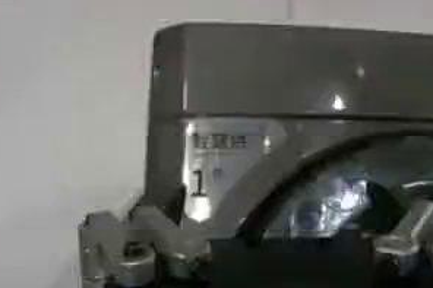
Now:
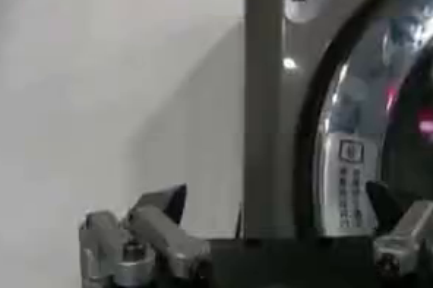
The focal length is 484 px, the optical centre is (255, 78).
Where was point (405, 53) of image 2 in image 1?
hidden
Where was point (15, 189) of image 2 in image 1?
out of view
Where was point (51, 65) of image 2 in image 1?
out of view
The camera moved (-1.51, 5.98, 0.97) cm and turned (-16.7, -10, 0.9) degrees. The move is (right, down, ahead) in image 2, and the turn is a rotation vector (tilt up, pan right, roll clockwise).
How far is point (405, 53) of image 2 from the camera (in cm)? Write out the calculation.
In image 1: hidden, so can't triangulate
Depth ≈ 54.6 cm
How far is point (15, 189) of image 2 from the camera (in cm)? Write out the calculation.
In image 1: out of view, so can't triangulate
Depth ≈ 136.0 cm
